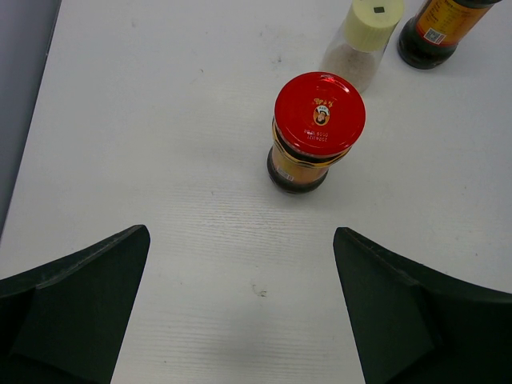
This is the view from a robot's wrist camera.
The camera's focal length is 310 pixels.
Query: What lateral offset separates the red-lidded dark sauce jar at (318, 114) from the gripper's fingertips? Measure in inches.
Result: right 2.0 in
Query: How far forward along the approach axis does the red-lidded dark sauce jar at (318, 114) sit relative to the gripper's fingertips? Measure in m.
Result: 0.100 m
